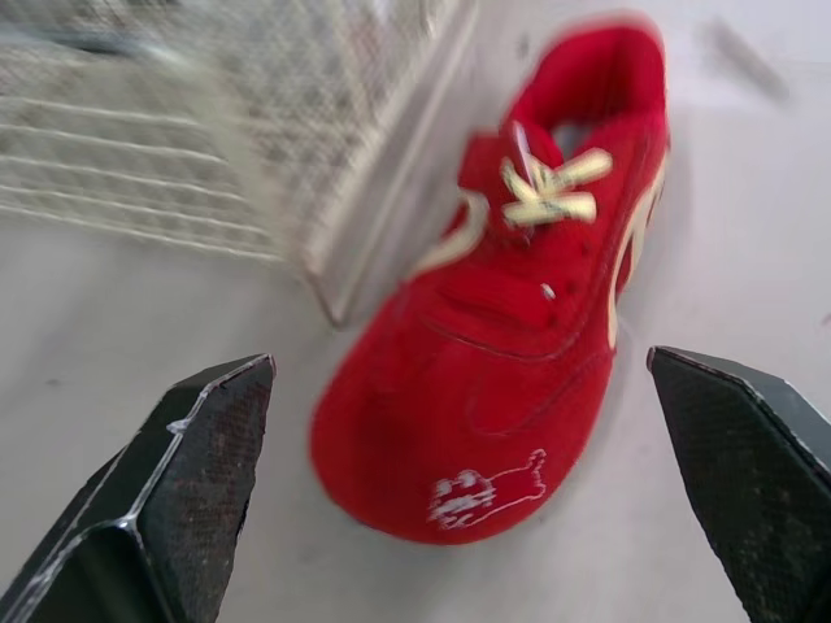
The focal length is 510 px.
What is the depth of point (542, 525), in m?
0.145
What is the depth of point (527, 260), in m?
0.137
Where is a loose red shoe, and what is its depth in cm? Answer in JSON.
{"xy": [500, 377], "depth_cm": 12.8}
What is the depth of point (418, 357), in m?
0.135
